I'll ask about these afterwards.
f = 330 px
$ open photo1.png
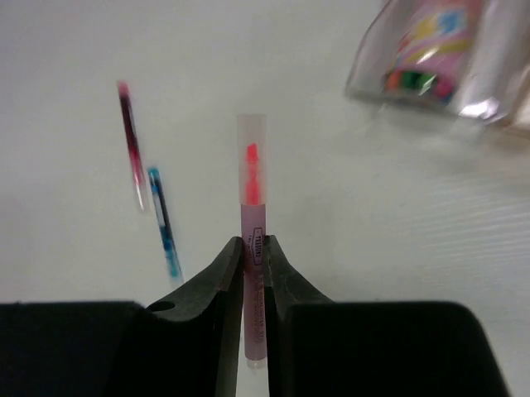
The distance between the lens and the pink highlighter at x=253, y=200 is 13.7 cm.
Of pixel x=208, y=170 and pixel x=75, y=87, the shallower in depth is pixel x=208, y=170.
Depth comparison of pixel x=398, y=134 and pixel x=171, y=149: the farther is pixel x=171, y=149.
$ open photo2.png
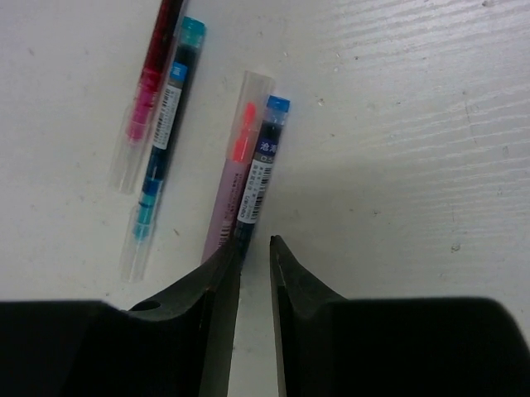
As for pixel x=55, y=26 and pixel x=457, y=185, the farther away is pixel x=55, y=26.
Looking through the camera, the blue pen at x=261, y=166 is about 15.2 cm away.
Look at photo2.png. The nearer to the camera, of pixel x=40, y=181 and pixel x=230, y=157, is pixel x=230, y=157.
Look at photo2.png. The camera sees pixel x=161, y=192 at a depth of 17.7 cm.
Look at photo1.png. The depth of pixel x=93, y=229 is 37.3 cm.
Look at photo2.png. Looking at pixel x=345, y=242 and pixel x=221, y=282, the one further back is pixel x=345, y=242.
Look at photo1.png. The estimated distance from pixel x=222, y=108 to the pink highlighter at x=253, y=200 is 18.4 cm.
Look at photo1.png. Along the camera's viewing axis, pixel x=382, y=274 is 23.7 cm out.
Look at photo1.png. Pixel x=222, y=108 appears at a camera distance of 29.7 cm.
